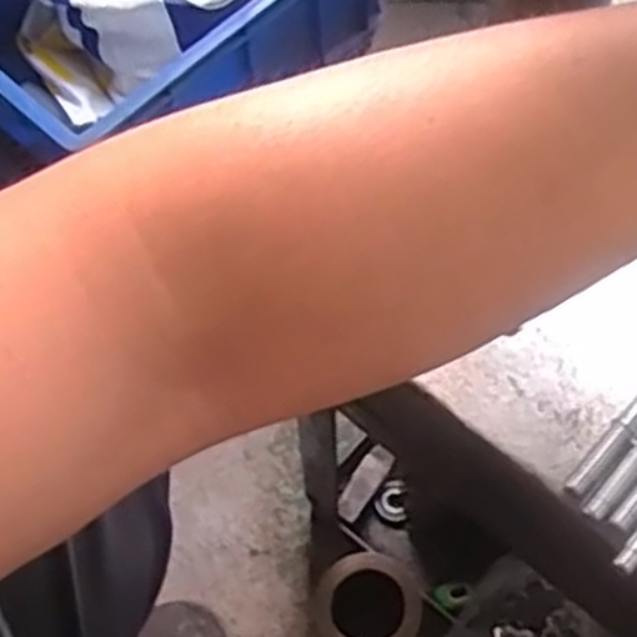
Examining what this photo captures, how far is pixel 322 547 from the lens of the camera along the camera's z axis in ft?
3.035

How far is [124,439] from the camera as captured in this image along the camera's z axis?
0.261 m

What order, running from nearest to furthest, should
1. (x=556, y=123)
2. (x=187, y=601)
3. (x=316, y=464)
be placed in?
(x=556, y=123) → (x=316, y=464) → (x=187, y=601)

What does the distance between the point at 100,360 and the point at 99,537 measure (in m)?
0.279

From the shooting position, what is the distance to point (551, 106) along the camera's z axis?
0.889ft

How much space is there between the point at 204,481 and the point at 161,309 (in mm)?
729

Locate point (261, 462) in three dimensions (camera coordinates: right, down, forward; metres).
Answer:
(-0.057, 0.146, 0.968)

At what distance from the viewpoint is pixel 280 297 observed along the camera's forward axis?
0.257 m

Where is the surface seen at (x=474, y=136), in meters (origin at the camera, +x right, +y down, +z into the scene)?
(0.042, -0.049, 0.262)

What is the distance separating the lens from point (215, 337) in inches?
10.15

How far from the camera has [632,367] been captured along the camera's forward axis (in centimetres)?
52.6

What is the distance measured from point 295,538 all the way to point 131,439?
27.43 inches

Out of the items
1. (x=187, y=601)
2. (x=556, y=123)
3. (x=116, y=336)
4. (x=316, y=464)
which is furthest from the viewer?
(x=187, y=601)

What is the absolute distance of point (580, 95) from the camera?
0.899 feet

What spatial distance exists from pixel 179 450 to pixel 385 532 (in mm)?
673

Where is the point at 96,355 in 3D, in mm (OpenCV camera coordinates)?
(-55, 9, 243)

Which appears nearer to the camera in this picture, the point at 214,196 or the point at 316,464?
the point at 214,196

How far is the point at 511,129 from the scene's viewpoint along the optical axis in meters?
0.267

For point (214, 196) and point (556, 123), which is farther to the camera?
point (556, 123)

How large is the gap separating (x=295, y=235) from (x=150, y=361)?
5.0 centimetres

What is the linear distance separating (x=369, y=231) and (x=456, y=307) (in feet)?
0.131

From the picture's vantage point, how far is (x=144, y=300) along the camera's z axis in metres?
0.246

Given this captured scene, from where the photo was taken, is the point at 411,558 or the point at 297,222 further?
the point at 411,558
